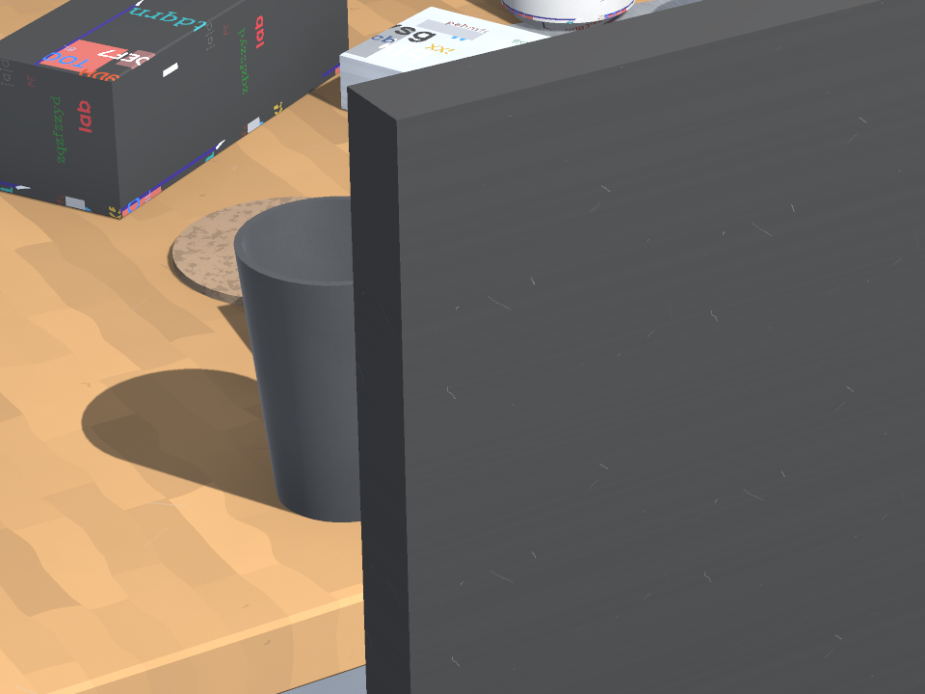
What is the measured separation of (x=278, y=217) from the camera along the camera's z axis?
3.808 ft

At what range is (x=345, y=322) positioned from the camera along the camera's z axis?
1114mm

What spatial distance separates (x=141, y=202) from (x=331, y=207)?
0.25m

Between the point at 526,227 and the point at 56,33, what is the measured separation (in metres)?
0.77

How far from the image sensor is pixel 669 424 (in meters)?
0.70

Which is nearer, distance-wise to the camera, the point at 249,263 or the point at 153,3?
the point at 249,263

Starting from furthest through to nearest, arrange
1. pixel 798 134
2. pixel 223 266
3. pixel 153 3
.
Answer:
1. pixel 153 3
2. pixel 223 266
3. pixel 798 134

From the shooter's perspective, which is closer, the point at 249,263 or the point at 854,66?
the point at 854,66

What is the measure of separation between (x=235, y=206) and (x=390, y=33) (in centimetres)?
15.0

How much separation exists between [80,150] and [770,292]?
717 mm

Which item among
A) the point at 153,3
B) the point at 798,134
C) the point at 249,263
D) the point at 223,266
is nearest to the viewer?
the point at 798,134

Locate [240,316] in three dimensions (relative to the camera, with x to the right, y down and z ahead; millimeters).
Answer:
(-89, -12, 1305)

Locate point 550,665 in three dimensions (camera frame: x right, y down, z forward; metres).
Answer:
(0.019, 0.070, 0.715)

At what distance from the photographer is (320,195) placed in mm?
1406

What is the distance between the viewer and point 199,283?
1323 mm

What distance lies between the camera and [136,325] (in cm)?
130.0

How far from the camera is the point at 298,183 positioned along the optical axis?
1417mm

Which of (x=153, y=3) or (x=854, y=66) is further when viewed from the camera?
(x=153, y=3)

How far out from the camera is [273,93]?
1475mm

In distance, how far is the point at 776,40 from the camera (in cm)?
67.7

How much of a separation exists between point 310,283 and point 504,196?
17.92 inches

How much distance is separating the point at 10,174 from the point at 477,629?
74.7 cm

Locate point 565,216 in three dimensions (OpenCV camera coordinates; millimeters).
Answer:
(21, -27, 666)
